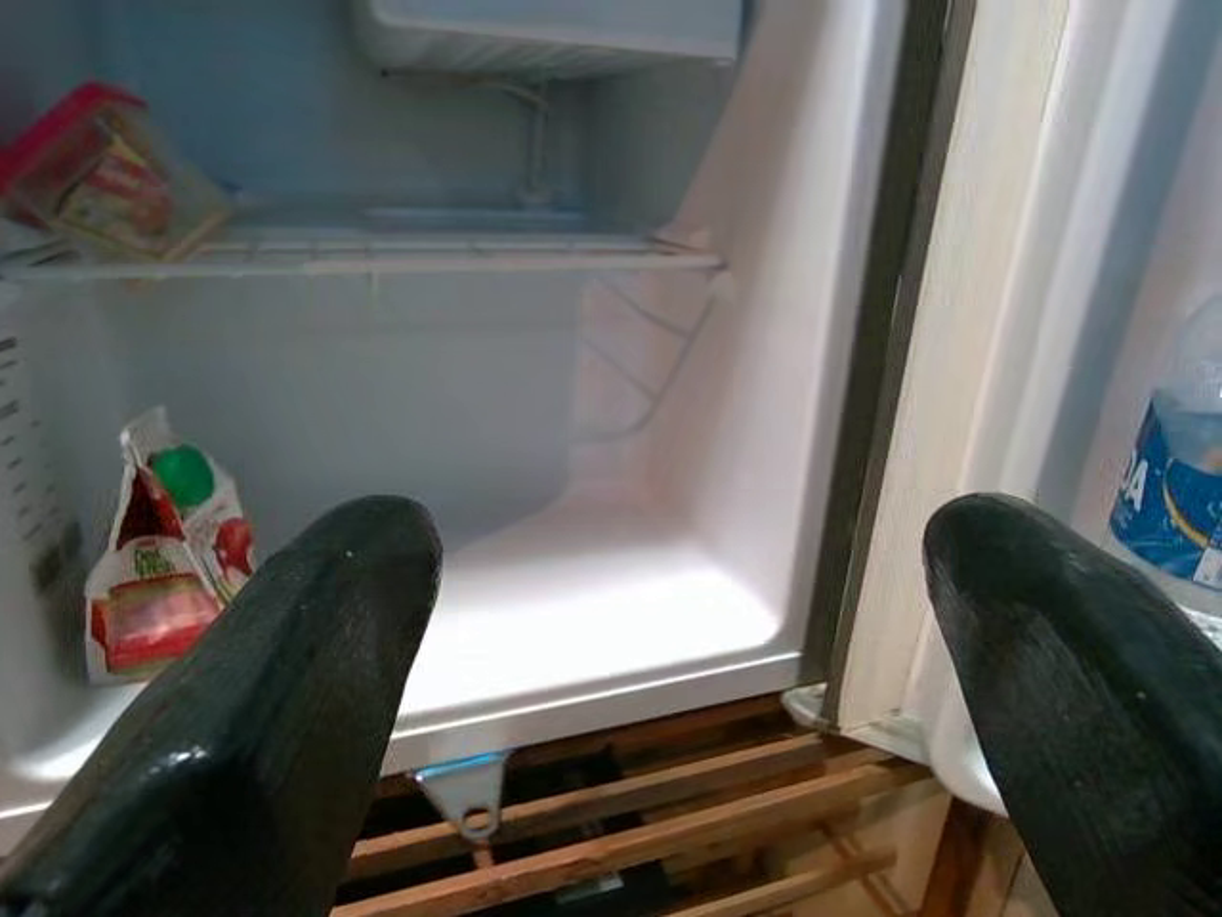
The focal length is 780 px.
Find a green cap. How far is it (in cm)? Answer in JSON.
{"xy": [184, 469], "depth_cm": 34.9}
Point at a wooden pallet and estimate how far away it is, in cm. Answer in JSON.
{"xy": [715, 784], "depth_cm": 35.6}
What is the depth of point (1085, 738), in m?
0.068
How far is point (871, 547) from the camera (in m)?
0.355
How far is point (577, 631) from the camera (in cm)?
41.0
